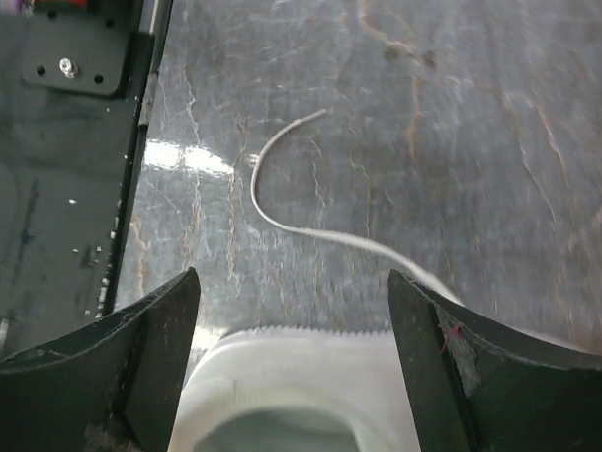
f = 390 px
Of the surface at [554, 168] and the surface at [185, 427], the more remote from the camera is the surface at [554, 168].
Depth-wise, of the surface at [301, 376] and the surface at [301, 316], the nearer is the surface at [301, 376].
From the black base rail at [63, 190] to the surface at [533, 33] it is 13.5 inches.
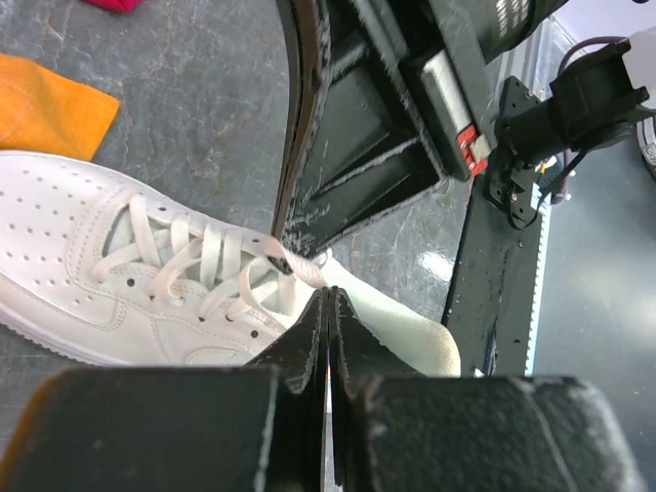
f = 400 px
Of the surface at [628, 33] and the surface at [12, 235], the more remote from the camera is the surface at [628, 33].
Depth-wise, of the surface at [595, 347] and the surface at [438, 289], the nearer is the surface at [438, 289].
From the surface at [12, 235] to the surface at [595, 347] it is 22.8 inches.
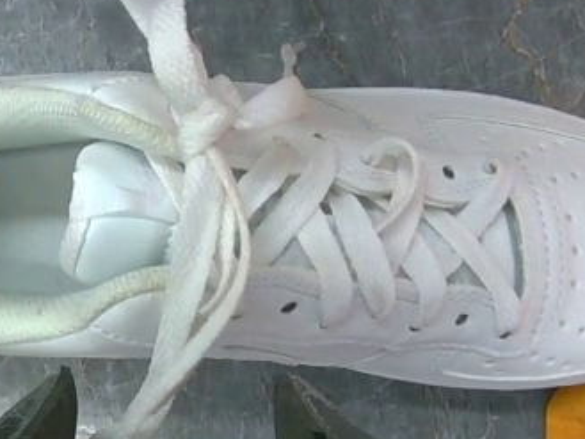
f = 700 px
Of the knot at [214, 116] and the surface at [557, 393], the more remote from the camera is the surface at [557, 393].
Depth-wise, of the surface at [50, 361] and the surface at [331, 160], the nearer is the surface at [331, 160].
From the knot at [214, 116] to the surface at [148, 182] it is 0.9 inches.
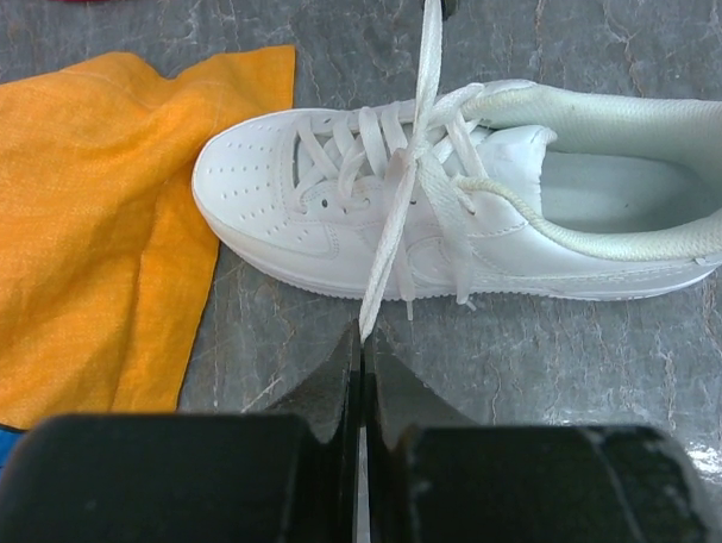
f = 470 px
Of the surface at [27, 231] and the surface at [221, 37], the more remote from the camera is the surface at [221, 37].
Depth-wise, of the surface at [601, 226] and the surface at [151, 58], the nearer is the surface at [601, 226].
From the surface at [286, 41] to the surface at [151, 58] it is 4.1 inches.
